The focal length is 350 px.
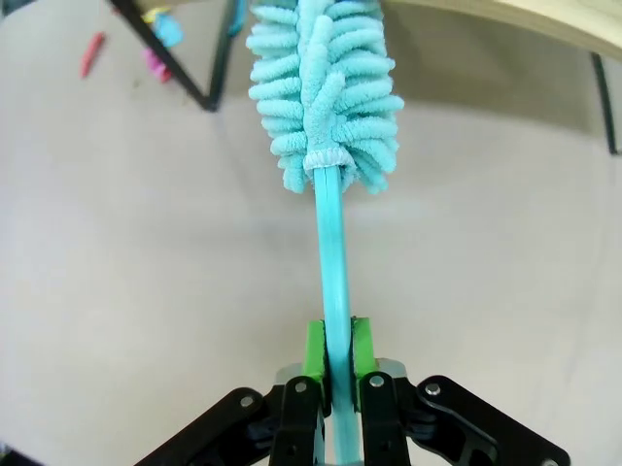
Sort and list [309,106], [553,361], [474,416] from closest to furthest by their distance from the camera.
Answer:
[474,416] < [309,106] < [553,361]

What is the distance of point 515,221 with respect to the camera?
272 millimetres

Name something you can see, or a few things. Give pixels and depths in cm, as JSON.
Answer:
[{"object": "duster", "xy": [325, 97], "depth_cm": 11.8}]

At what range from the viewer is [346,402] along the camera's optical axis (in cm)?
12.6

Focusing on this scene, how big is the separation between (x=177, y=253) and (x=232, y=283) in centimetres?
5.3

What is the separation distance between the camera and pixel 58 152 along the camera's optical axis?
27.8 centimetres

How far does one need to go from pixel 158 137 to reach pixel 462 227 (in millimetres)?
267

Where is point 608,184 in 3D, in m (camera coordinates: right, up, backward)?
(0.301, 0.056, -0.270)

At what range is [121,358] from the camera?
0.274 metres

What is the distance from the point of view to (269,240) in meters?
0.274

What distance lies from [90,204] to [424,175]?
11.55 inches

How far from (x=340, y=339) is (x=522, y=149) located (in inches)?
10.08

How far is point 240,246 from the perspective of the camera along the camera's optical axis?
0.274m

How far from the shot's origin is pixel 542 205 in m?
0.271

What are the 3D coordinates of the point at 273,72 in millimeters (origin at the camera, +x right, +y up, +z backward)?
(-16, 65, -126)

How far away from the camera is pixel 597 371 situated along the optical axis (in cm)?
26.9

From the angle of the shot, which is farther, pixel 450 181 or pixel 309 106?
pixel 450 181

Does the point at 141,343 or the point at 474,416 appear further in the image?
the point at 141,343
